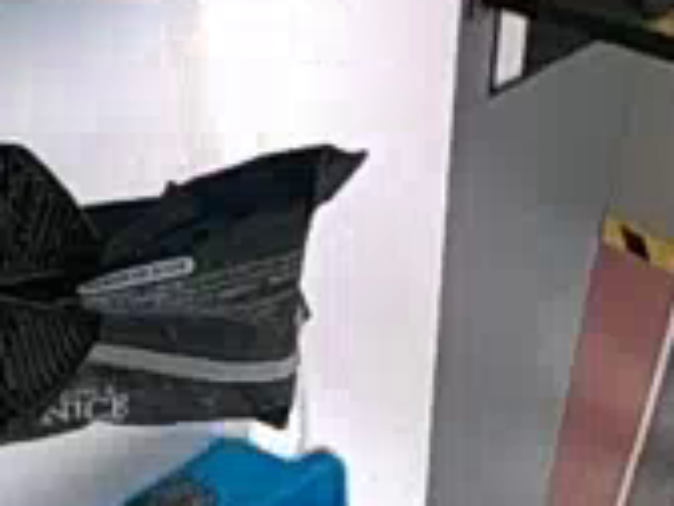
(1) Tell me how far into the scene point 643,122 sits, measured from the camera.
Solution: 2.48 m.
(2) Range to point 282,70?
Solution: 0.45 m.
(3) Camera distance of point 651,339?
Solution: 3.63 m.
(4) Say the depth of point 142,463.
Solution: 0.49 m.
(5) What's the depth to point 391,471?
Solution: 0.71 m.
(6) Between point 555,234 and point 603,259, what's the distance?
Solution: 0.44 m.
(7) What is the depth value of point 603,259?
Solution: 2.90 m.
